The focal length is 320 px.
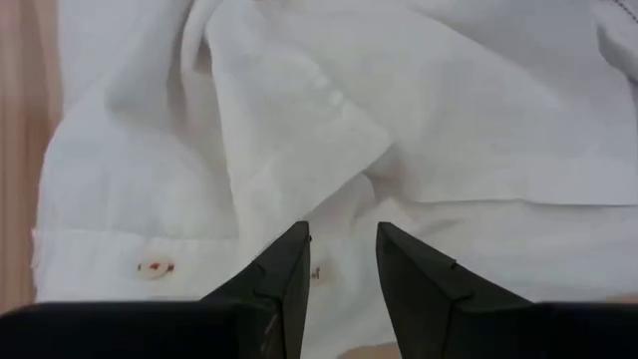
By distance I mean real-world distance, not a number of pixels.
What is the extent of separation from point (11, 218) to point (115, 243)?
0.177 meters

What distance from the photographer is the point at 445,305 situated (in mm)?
63

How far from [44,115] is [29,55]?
2.69 inches

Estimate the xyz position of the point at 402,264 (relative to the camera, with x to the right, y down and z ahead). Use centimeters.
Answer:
(2.1, 2.1, 8.3)

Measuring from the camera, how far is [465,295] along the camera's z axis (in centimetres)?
6.1

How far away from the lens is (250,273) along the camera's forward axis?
0.069 m

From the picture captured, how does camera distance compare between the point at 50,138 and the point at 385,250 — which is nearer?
the point at 385,250

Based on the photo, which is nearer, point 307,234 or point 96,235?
point 307,234

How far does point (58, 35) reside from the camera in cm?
29.5

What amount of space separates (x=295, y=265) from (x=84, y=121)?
0.547ft

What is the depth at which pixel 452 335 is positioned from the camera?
0.061m

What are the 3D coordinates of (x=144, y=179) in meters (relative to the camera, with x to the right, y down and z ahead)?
(-0.097, -0.002, 0.176)

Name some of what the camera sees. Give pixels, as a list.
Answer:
- button band (321, 273)

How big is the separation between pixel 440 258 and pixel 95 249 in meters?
0.178

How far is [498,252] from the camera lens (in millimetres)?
185

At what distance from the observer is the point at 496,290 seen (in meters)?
0.064

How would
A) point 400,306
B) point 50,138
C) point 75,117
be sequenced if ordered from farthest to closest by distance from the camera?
point 50,138 → point 75,117 → point 400,306

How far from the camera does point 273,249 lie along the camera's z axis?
3.22 inches
